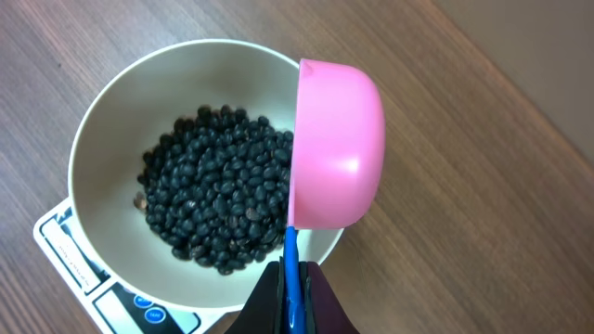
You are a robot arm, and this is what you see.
Horizontal direction for moving the bowl seen at column 217, row 72 to the scale seen at column 122, row 312? (left/right)
Answer in JSON.
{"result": "left"}

Hey, how would you shift the scale seen at column 122, row 312 so it ends up where the pink scoop seen at column 339, row 142 is? Use the camera's left/right, up/down and forward/back. Report lengths in centimeters. Positive means right and up and forward. Answer in JSON.
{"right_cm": 14.5, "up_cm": 11.9, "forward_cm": -13.3}

As seen in this image, should the gripper go down or up to line up with the bowl seen at column 217, row 72? Answer in JSON.
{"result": "up"}

Which way, closer to the camera or farther from it, must the bowl seen at column 217, row 72 be carried to arrive at the pink scoop seen at column 339, row 142? Answer in JSON.
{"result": "closer"}

